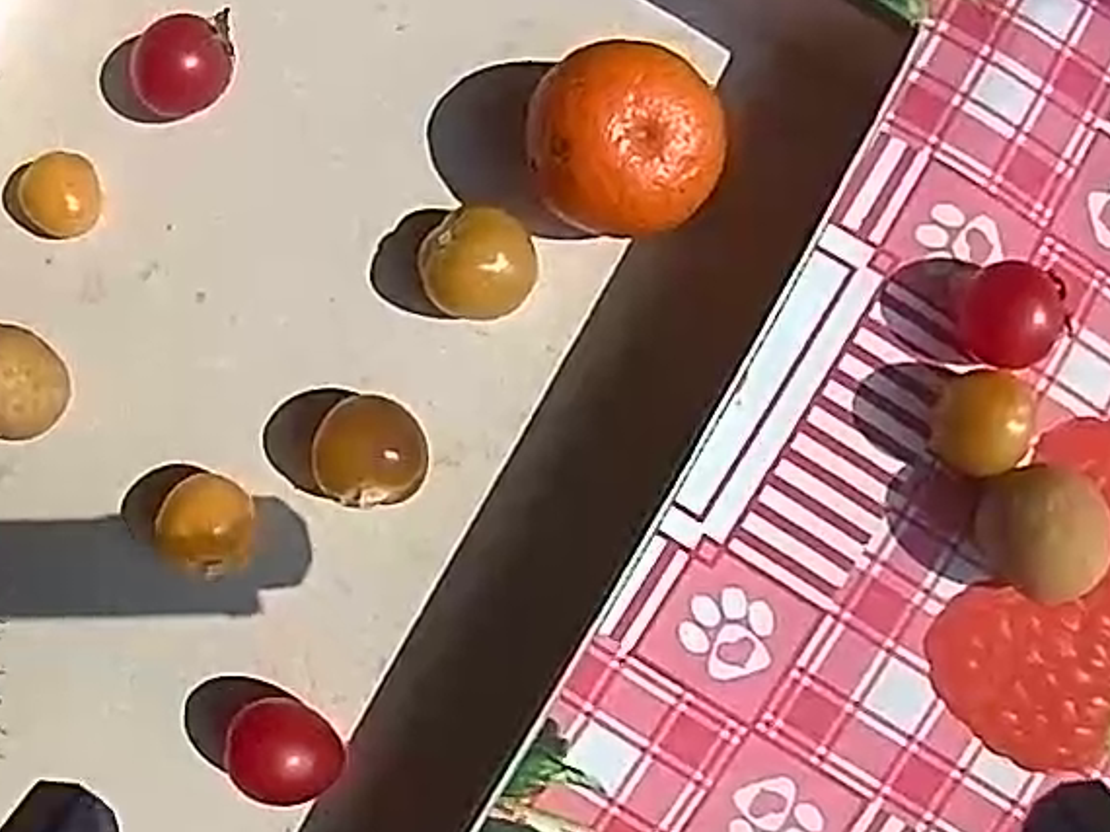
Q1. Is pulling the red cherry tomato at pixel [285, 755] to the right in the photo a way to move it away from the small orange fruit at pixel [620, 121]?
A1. no

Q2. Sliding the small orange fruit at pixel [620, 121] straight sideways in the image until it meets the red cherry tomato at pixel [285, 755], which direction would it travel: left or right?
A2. left

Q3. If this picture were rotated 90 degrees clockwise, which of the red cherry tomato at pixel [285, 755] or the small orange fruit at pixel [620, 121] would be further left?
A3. the red cherry tomato

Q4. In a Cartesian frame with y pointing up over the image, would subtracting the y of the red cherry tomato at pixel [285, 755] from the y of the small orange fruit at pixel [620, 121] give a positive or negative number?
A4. positive

